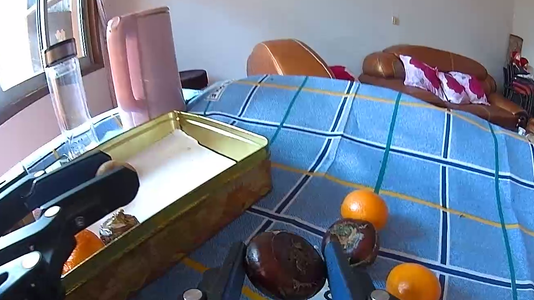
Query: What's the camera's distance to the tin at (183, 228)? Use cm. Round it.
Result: 18
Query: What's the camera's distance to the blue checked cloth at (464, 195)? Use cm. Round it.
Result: 23
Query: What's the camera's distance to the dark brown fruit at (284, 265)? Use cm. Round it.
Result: 10
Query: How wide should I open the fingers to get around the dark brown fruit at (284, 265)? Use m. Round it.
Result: 0.04
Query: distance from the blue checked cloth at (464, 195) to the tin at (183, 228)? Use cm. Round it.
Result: 28
